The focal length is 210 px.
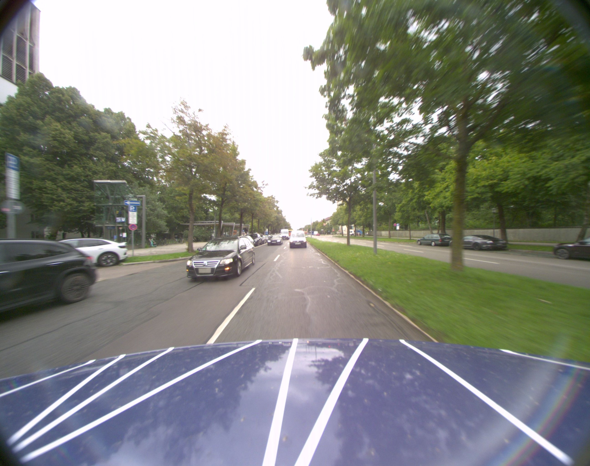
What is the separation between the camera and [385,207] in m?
41.6

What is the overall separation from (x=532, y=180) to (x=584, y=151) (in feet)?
8.41

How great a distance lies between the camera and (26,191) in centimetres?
2277

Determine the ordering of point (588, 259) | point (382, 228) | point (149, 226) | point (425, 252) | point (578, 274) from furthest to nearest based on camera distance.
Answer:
point (382, 228)
point (149, 226)
point (425, 252)
point (588, 259)
point (578, 274)

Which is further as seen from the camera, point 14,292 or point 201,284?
point 201,284

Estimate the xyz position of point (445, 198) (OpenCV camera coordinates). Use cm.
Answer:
(1535, -373, 2128)

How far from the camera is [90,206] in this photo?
922 inches

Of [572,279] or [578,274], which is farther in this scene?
[578,274]

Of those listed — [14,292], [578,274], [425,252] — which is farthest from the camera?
[425,252]

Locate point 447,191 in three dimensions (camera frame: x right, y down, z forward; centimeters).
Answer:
(1639, -472, 2249)

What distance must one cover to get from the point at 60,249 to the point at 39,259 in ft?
1.95

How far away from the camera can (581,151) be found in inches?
473

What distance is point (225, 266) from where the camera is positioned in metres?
7.06

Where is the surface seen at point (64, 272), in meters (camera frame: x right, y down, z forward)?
(-5.42, 0.86, 4.83)

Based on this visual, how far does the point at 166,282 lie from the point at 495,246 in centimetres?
2327

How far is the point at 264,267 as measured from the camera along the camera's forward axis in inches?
405

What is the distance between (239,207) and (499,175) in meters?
26.7

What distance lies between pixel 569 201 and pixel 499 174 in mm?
16919

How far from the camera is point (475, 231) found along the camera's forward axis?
35180 millimetres

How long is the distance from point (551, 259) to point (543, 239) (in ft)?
64.4

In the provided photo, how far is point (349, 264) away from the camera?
30.6 feet

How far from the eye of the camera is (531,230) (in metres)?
26.9

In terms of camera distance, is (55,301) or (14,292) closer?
(14,292)
